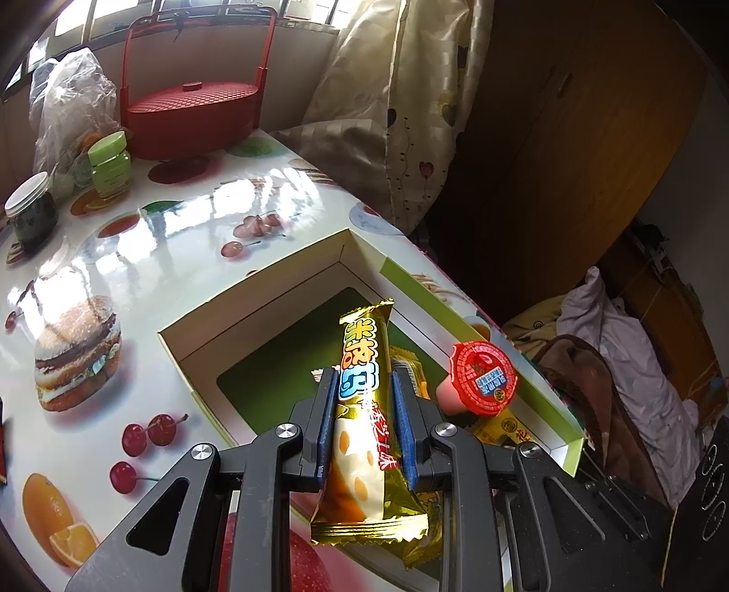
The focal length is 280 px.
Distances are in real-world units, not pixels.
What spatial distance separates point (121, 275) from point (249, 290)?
12.3 cm

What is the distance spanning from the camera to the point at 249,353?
159 mm

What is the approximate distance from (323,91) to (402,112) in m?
0.205

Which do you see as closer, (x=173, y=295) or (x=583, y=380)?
(x=173, y=295)

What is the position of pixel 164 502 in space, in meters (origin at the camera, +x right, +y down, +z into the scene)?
(-0.051, 0.051, 0.045)

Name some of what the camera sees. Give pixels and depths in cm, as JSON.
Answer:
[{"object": "green-rimmed box", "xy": [255, 314], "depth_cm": 17.5}, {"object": "gold snack bar", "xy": [365, 410], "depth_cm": 9.7}, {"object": "red basket", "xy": [192, 114], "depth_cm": 23.7}, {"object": "worktop", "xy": [137, 273], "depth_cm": 16.5}]

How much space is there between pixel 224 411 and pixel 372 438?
93mm

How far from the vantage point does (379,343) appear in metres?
0.120

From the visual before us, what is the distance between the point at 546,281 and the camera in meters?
0.768

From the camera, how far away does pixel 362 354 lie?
0.117m

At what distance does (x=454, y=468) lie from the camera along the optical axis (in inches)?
2.46

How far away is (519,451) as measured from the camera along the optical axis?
0.064 metres

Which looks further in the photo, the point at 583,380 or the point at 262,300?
the point at 583,380

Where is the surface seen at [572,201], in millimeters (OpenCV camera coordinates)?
(607, -300, 596)

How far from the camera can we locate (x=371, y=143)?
52.5 cm

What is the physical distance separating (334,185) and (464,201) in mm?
672

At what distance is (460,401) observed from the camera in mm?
135

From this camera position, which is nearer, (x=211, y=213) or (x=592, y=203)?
(x=211, y=213)
